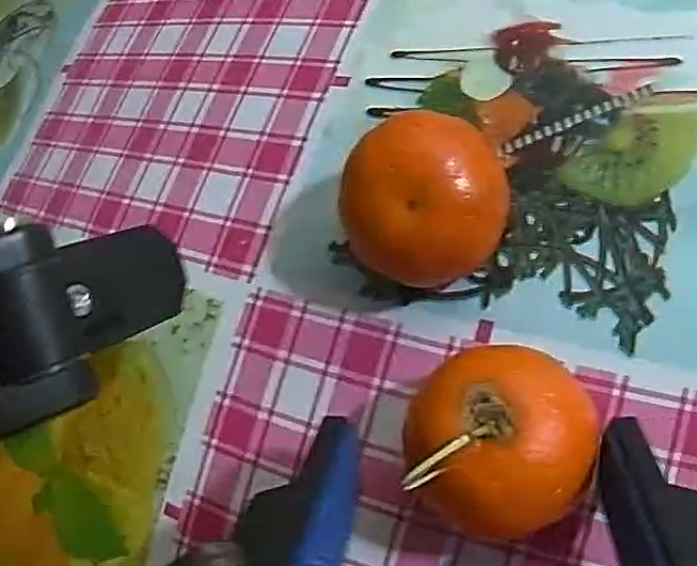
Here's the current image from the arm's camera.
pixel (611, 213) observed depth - 14cm
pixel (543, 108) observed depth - 15cm
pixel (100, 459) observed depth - 17cm
